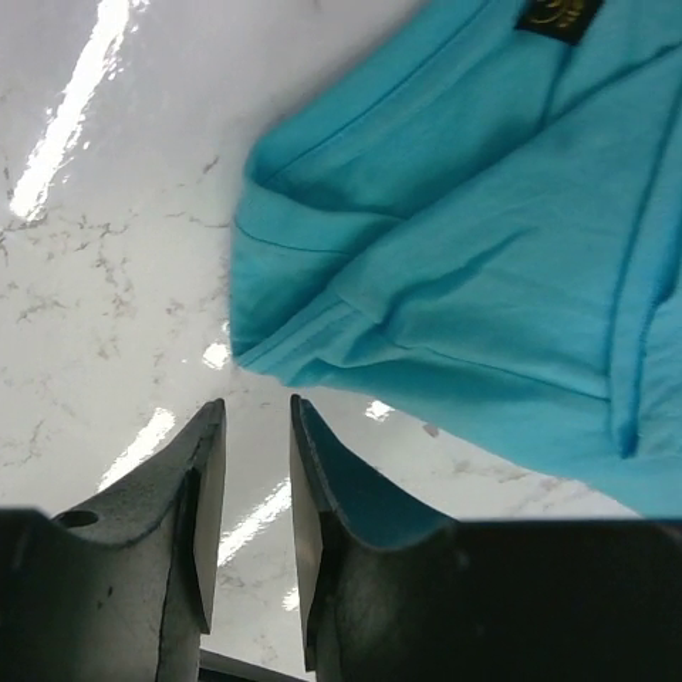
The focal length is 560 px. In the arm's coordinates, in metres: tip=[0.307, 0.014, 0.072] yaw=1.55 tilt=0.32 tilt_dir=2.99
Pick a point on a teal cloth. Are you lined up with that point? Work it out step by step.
Teal cloth: pixel (469, 247)
Spot straight below the gripper: (248, 305)
Offset right in the picture ≈ 0.075 m
Offset up in the picture ≈ 0.024 m
Picture right, in the arm's axes = (cos(yaw), sin(yaw)) = (cos(1.55), sin(1.55)) = (0.021, 1.000)
Picture up, in the arm's axes = (-sin(yaw), cos(yaw)) = (-1.000, 0.021)
Move = offset right * picture right + offset up * picture up = 0.075 * (0.021, 1.000) + 0.024 * (-1.000, 0.021) = (-0.022, 0.076) m
Target = tip + move = (0.307, 0.014) + (-0.022, 0.076) = (0.285, 0.090) m
Distance to move = sqrt((-0.022)^2 + 0.076^2) = 0.079 m
Lined up (within 0.02 m)? 0.079 >= 0.02, so no
